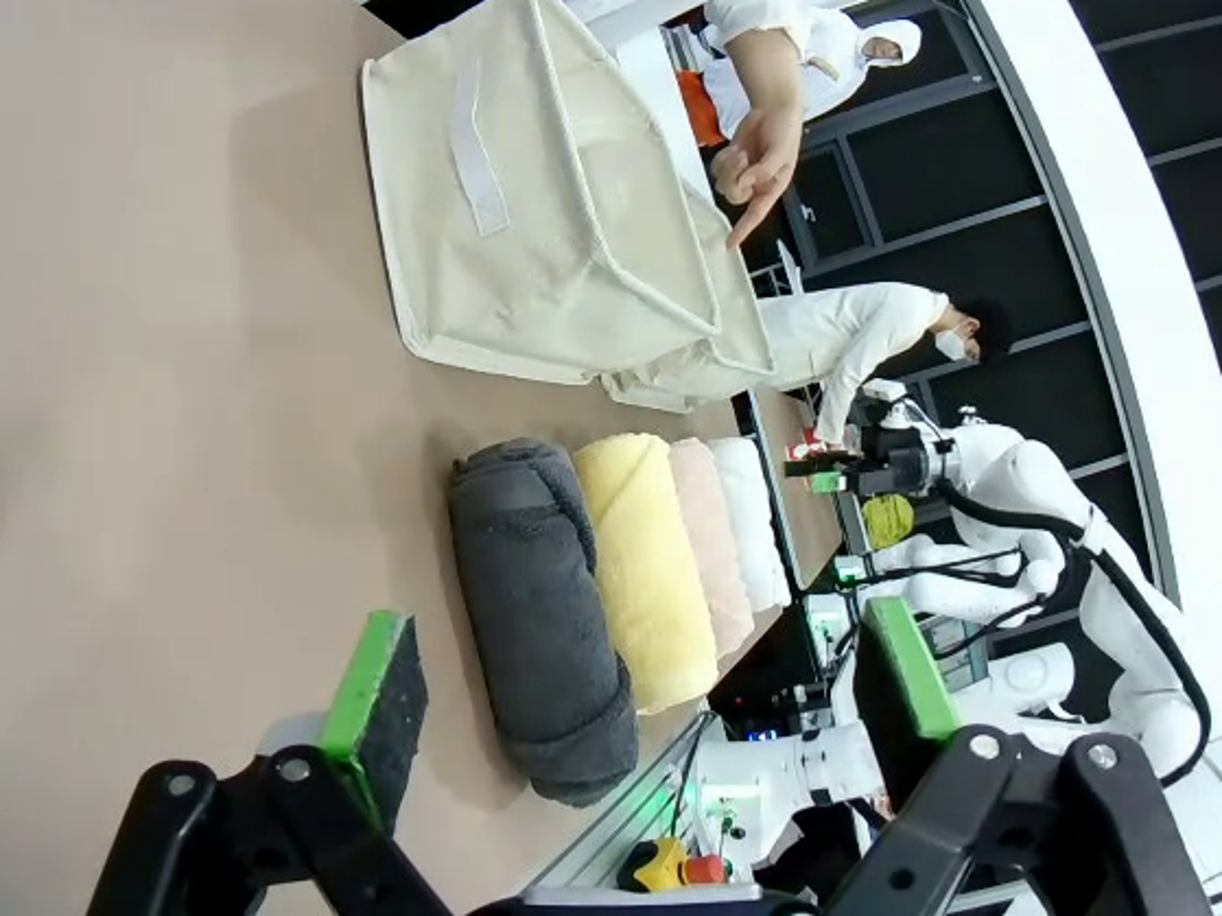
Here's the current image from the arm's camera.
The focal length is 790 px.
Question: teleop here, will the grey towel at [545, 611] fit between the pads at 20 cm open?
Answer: Yep.

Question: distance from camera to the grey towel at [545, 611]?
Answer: About 41.4 cm.

